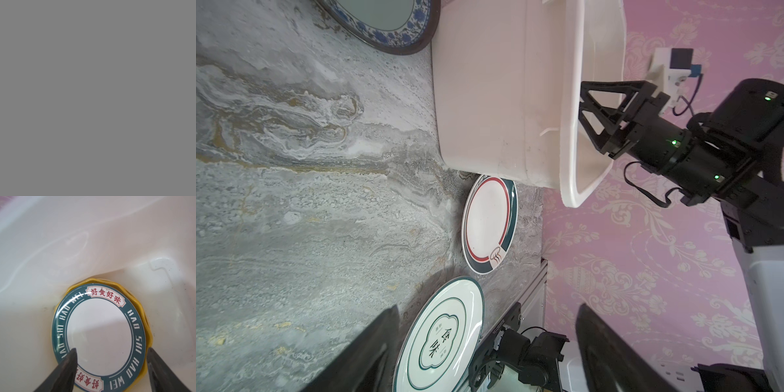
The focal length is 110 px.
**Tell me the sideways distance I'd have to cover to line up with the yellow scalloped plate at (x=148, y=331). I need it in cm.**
6.1 to the right

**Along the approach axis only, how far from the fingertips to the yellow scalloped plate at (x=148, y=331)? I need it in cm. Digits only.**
6.7

